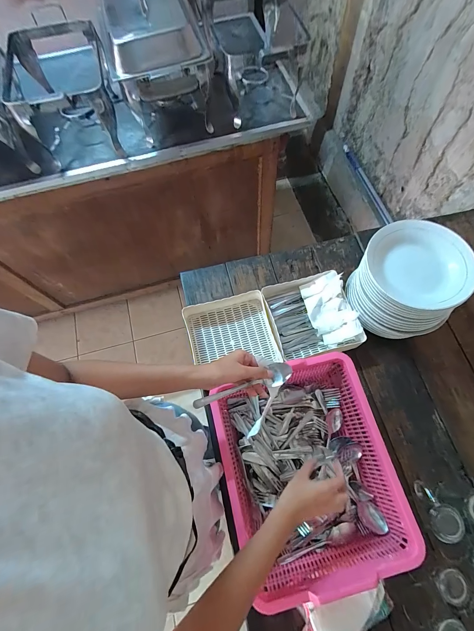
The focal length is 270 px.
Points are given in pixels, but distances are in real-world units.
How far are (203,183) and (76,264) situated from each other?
24.66 inches

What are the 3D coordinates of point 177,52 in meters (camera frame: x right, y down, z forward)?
(-0.142, -0.628, 0.717)

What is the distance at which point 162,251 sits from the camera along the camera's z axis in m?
1.199

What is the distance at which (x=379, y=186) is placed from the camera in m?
1.517

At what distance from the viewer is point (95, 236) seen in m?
1.059

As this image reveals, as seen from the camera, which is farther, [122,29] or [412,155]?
[412,155]

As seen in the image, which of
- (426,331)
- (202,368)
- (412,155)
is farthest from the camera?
(412,155)

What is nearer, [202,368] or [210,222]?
[202,368]

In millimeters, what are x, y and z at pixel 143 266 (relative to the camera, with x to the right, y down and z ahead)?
(-420, -211, 1253)

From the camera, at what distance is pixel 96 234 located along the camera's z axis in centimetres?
105.5

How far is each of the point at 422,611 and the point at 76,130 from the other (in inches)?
58.60

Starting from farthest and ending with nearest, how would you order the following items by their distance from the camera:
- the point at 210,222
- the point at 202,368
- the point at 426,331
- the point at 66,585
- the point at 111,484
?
the point at 210,222
the point at 426,331
the point at 202,368
the point at 111,484
the point at 66,585

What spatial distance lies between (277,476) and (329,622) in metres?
0.235

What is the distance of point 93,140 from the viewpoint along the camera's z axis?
90.7 cm

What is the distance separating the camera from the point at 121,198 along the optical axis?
3.136ft

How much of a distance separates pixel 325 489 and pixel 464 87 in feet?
4.553

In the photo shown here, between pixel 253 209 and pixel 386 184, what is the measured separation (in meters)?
0.829

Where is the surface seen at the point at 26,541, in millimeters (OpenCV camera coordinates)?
(-120, 131, 148)

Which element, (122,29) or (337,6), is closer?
(122,29)

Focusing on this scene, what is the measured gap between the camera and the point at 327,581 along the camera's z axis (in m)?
0.406

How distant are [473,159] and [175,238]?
1163mm

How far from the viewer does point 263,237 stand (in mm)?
1335

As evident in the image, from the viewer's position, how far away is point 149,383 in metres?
0.407
